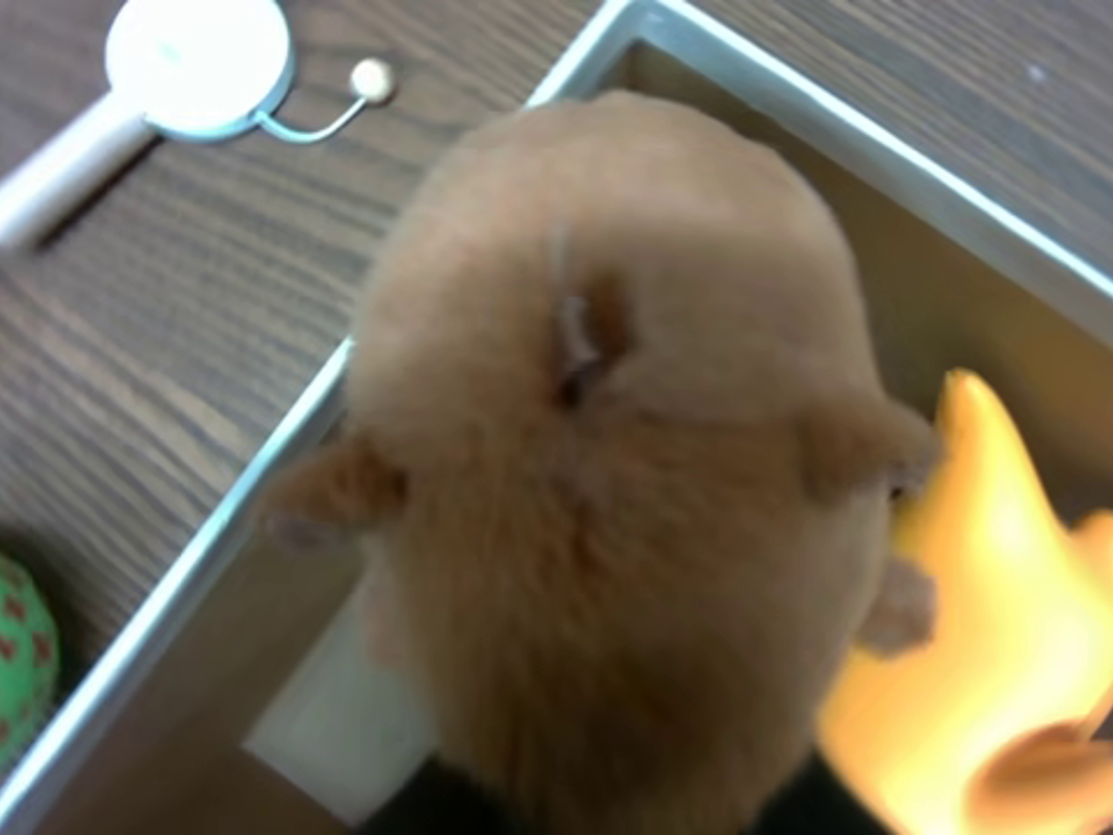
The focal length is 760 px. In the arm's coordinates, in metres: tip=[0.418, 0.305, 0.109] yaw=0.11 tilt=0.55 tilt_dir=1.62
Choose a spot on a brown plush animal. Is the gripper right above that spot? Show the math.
Brown plush animal: pixel (622, 453)
Where the gripper would land: (617, 690)
Offset right in the picture ≈ 0.000 m
Offset up in the picture ≈ 0.028 m
Picture right, in the arm's axes = (cos(yaw), sin(yaw)) = (cos(0.11), sin(0.11)) = (0.994, 0.110)
Picture up, in the arm's axes = (-sin(yaw), cos(yaw)) = (-0.110, 0.994)
Move = offset right * picture right + offset up * picture up = 0.000 * (0.994, 0.110) + 0.028 * (-0.110, 0.994) = (-0.003, 0.028) m
New position = tip + move = (0.418, 0.305) + (-0.003, 0.028) = (0.415, 0.333) m
Distance to move = sqrt((-0.003)^2 + 0.028^2) = 0.028 m
Lined up (within 0.02 m)? 0.028 >= 0.02, so no
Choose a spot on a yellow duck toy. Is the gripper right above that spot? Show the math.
Yellow duck toy: pixel (963, 720)
Where the gripper would land: (617, 690)
Offset right in the picture ≈ 0.069 m
Offset up in the picture ≈ -0.017 m
Picture right, in the arm's axes = (cos(yaw), sin(yaw)) = (cos(0.11), sin(0.11)) = (0.994, 0.110)
Picture up, in the arm's axes = (-sin(yaw), cos(yaw)) = (-0.110, 0.994)
Move = offset right * picture right + offset up * picture up = 0.069 * (0.994, 0.110) + (-0.017) * (-0.110, 0.994) = (0.070, -0.009) m
New position = tip + move = (0.418, 0.305) + (0.070, -0.009) = (0.488, 0.296) m
Distance to move = sqrt(0.070^2 + (-0.009)^2) = 0.071 m
Lined up (within 0.02 m)? 0.071 >= 0.02, so no
